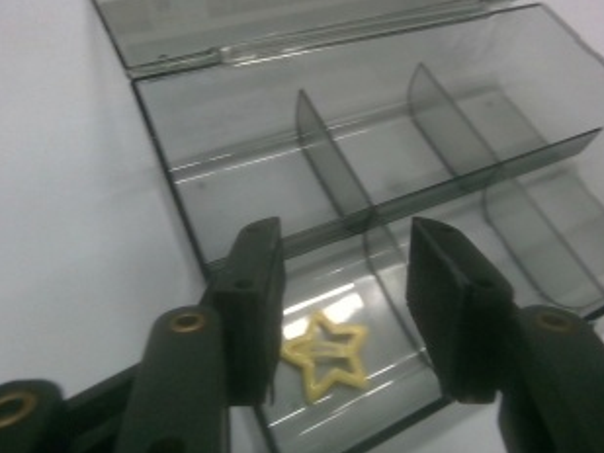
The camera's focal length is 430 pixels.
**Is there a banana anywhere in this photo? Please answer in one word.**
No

**Depth to point (149, 176), please.**
17.0 centimeters.

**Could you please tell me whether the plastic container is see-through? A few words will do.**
Yes, it is see-through.

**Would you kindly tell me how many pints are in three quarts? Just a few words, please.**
Six pints

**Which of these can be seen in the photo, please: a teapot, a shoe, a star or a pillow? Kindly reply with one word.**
Star

**Estimate the distance that separates point (556, 190) and the small yellow star at pixel (327, 352).**
13.2 centimeters.

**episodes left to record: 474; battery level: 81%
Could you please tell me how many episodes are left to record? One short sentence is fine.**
There are 474 episodes left to record.

